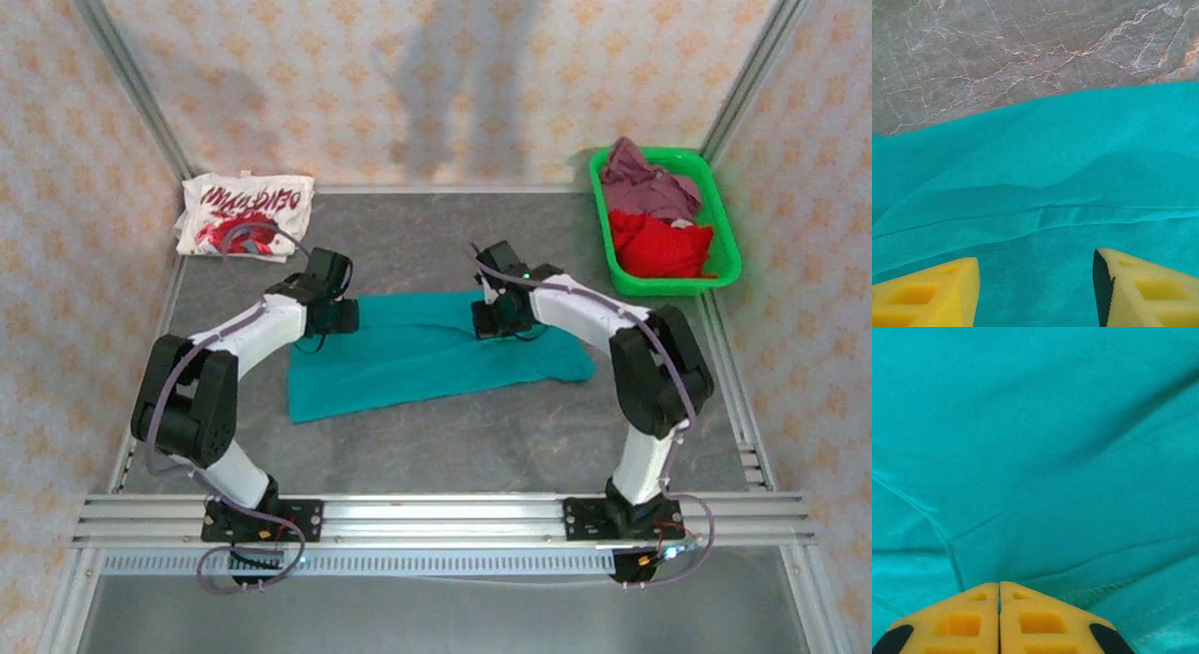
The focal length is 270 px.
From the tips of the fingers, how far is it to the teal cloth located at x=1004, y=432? 69 millimeters.
